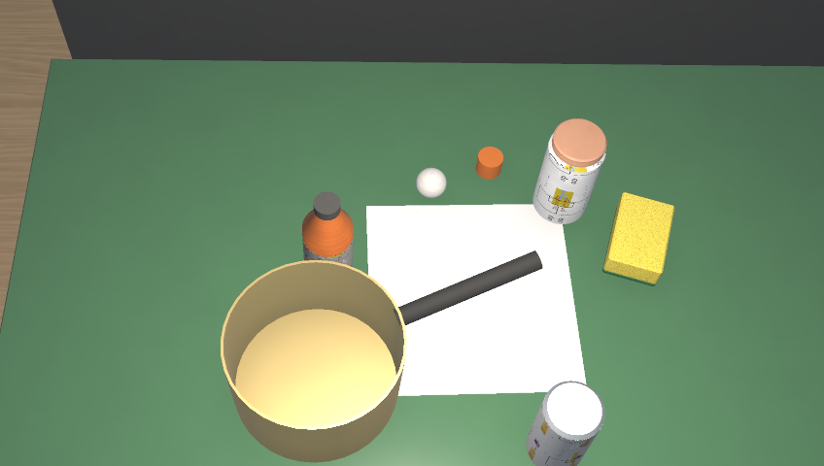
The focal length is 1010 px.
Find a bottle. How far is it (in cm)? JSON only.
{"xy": [327, 231], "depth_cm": 113.4}
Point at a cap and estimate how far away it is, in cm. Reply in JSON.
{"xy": [489, 162], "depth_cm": 133.2}
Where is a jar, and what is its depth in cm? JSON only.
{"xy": [569, 171], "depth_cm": 121.5}
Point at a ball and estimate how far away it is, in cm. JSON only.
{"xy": [430, 183], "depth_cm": 130.0}
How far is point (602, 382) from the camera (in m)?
1.21
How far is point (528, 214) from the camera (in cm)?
132.8
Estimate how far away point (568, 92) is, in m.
1.44
